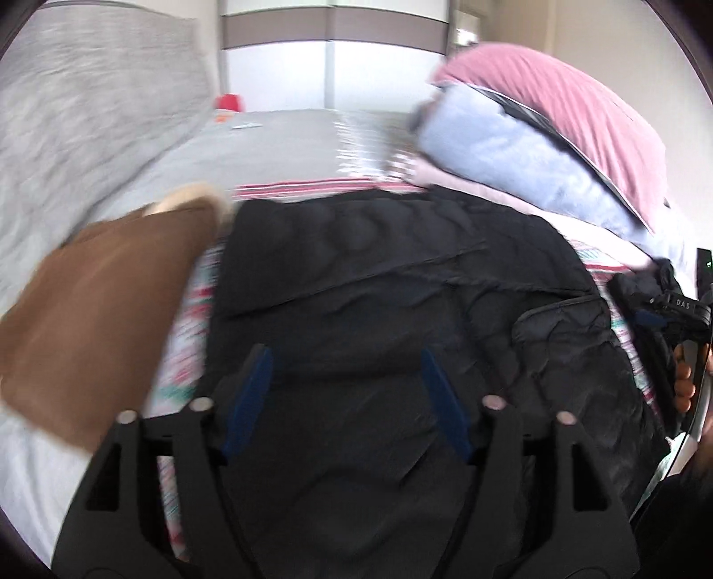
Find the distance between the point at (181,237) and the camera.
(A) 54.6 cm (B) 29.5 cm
B
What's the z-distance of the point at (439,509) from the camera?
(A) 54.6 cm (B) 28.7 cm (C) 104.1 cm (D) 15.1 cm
D
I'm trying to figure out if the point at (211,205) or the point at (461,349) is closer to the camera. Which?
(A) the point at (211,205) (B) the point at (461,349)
B
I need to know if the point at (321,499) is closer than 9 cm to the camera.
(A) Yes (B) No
B
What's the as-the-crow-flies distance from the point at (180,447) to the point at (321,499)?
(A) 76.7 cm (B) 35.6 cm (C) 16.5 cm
C
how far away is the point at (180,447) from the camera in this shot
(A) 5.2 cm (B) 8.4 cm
A
